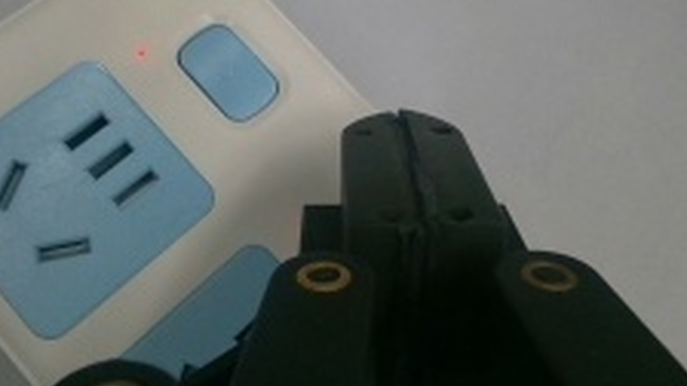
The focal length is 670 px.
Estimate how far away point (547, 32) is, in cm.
16.8
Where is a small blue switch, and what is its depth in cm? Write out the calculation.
Pixel: (228, 75)
Edges: (193, 36), (264, 108)
Size in the image = √((264 - 193)² + (108 - 36)²) = 101 px
True size ≈ 1.8 cm
Depth = focal length × true size / size in the image = 670 × 1.8 / 101 = 11.9 cm
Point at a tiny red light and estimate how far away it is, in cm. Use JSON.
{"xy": [142, 50], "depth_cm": 11.8}
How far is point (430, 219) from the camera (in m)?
0.08
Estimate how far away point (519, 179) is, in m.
0.15
